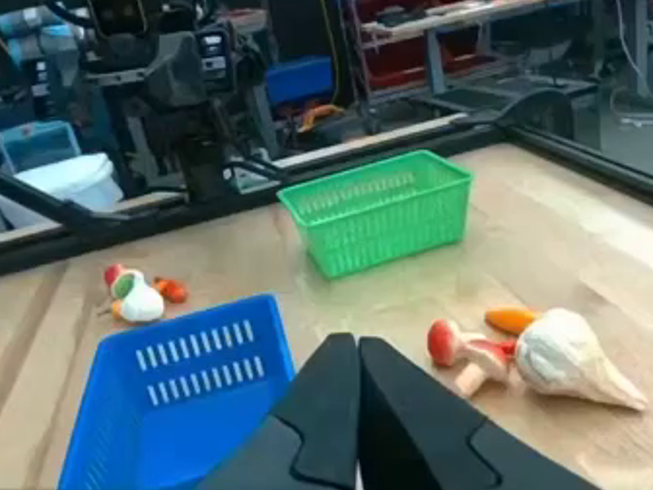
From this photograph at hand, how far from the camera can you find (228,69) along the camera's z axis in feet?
1.804

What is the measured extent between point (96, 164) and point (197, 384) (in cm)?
200.2

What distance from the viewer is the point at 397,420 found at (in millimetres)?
76

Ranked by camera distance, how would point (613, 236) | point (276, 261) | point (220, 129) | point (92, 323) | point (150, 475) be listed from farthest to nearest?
point (220, 129)
point (276, 261)
point (92, 323)
point (613, 236)
point (150, 475)

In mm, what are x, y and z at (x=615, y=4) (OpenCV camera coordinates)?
(1592, -1328, 3569)

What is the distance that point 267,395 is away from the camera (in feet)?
1.289

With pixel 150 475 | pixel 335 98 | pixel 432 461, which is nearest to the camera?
pixel 432 461

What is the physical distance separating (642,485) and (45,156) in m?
2.630

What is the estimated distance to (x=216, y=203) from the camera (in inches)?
29.00

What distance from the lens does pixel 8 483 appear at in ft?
1.207

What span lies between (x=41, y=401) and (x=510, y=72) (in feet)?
11.851

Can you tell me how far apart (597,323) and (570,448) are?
0.113 m

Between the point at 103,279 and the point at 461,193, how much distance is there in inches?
14.25

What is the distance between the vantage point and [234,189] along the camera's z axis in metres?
0.746

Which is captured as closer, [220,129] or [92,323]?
[92,323]

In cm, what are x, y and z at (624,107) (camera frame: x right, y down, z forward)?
(163.2, -75.1, 354.1)

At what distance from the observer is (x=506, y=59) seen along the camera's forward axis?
12.124ft

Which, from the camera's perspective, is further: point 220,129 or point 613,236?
point 220,129

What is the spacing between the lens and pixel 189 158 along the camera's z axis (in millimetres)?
718

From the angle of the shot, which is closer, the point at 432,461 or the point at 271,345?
the point at 432,461

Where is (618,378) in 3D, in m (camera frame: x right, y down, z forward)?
(0.149, 0.068, 0.327)

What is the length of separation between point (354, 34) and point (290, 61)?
413 millimetres

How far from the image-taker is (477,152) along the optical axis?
2.496 ft
